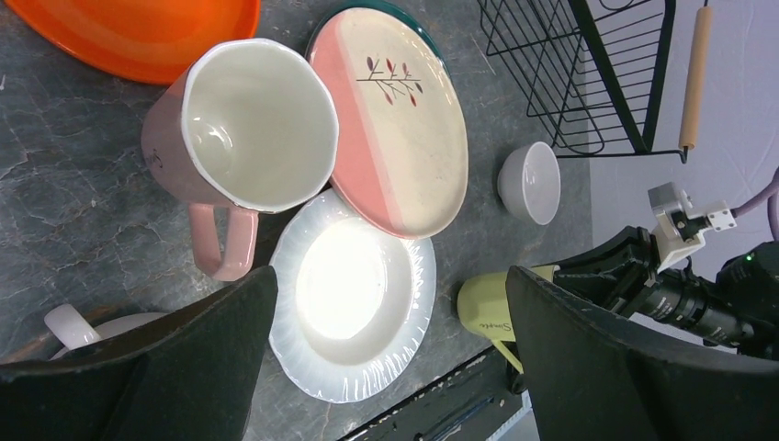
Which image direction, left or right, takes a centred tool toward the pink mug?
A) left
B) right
A)

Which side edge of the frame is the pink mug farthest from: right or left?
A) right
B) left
A)

